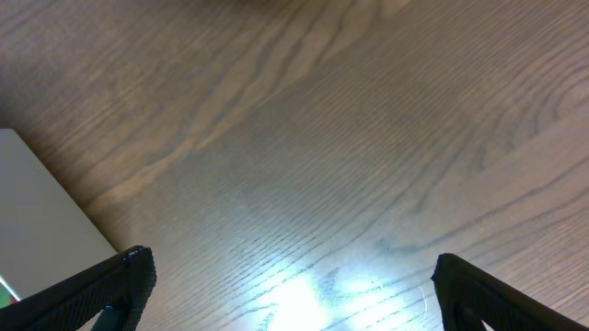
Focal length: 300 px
1. What distance separates pixel (124, 39) from the camera?
28.5 centimetres
2. Does pixel (158, 60) appear deeper in the image than pixel (14, 214)?
yes
3. what is distance of pixel (482, 166) to the camera
30.1 centimetres
4. camera to pixel (327, 176) distance pls
30.0 centimetres
